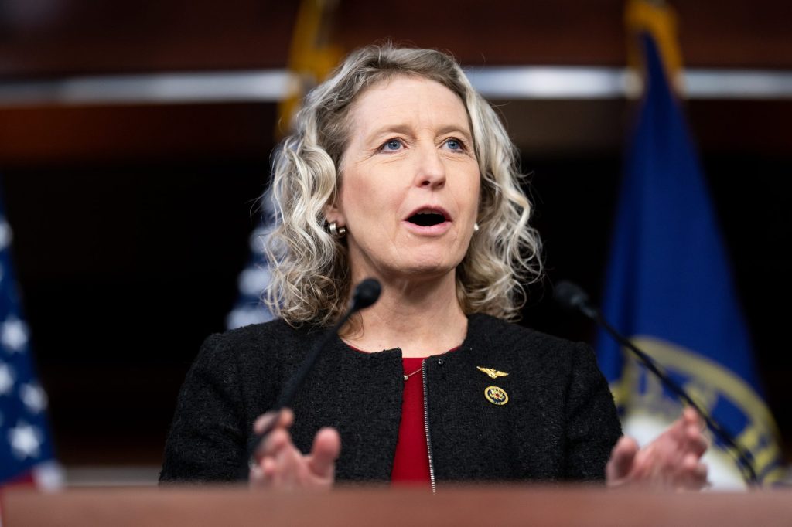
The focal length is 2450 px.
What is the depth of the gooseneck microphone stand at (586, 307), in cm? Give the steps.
Opposite edges: (558, 283), (759, 481)
Physical size parallel to the image plane ~ 22.3 cm
Size in the image = sqrt((759 - 558)**2 + (481 - 283)**2) = 282 px
Distance = focal length * physical size / size in the image = 2450 * 22.3 / 282 = 193.7 cm
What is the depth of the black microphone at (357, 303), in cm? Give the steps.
Opposite edges: (377, 280), (249, 444)
Physical size parallel to the image plane ~ 16.2 cm
Size in the image = sqrt((377 - 249)**2 + (444 - 280)**2) = 208 px
Distance = focal length * physical size / size in the image = 2450 * 16.2 / 208 = 190.8 cm
